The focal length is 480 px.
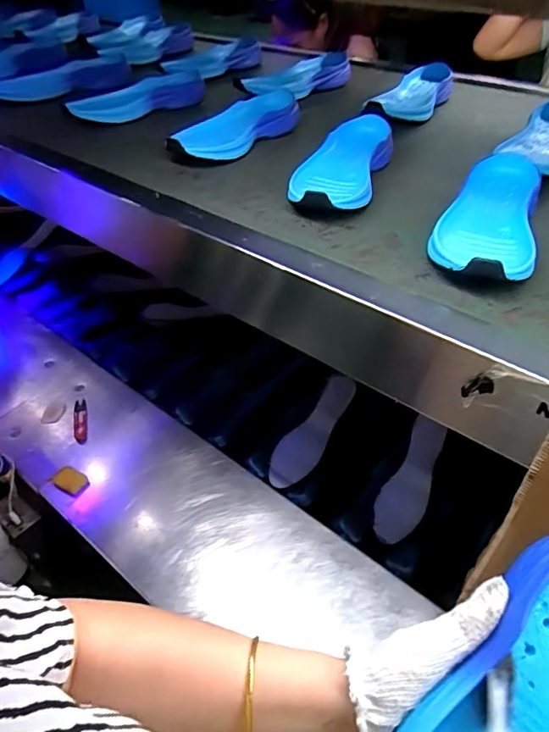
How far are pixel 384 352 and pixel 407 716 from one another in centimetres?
72.4

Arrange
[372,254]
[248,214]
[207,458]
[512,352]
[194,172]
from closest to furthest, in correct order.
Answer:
1. [512,352]
2. [372,254]
3. [248,214]
4. [194,172]
5. [207,458]

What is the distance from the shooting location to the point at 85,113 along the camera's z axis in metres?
0.79

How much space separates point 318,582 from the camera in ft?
2.19

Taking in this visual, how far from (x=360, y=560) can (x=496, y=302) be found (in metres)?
0.43

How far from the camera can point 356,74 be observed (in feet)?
3.23

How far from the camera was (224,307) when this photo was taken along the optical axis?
3.559ft

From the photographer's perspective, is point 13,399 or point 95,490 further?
point 13,399

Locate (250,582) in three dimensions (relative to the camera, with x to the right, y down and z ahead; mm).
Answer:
(-34, 306, 677)

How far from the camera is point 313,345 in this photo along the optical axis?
1.00m

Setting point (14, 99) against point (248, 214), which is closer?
point (248, 214)

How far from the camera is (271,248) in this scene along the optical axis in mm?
484

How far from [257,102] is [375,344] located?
0.48 m

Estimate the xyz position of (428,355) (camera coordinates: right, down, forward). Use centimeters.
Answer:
(29.6, -2.0, 92.3)

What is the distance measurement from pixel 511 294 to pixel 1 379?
3.201 ft

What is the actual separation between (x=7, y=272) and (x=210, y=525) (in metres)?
1.04

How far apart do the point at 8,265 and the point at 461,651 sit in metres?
1.45

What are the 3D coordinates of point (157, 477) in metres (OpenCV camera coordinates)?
(-0.195, 0.185, 0.796)

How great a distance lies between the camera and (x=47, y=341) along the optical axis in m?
1.06

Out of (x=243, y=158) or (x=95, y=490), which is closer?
(x=243, y=158)

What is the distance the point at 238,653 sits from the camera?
323 millimetres

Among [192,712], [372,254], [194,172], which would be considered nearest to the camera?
[192,712]

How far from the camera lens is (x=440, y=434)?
2.573ft
